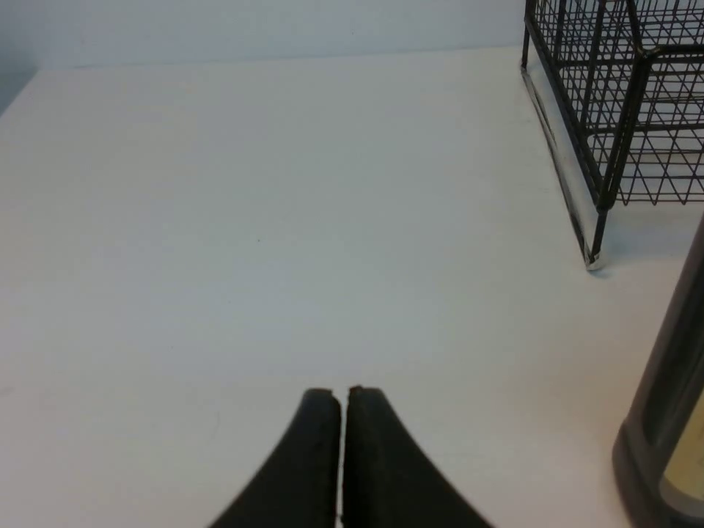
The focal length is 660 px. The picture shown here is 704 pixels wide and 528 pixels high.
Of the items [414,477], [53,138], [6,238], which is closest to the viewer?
[414,477]

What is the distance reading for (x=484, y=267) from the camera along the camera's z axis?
365 millimetres

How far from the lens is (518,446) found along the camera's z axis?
0.28m

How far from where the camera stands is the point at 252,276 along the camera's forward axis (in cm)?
36.3

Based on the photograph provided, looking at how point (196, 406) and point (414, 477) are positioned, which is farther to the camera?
point (196, 406)

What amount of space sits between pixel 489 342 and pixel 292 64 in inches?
13.80

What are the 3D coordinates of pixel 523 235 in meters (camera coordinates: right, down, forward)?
(0.099, -0.016, 0.387)

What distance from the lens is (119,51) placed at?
574mm

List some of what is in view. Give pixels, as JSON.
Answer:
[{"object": "black wire-mesh rack", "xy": [620, 147]}]

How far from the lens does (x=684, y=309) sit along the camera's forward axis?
195 millimetres

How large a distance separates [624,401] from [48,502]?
0.804ft

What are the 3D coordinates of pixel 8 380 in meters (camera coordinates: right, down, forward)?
(-0.162, 0.055, 0.308)

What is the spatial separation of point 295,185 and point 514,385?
0.656 feet

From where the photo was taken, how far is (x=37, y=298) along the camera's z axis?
352 millimetres

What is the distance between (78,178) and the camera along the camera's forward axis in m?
0.44

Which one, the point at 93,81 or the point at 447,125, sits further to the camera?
the point at 93,81

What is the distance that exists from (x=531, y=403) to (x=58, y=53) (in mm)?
499

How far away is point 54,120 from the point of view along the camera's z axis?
0.50 meters
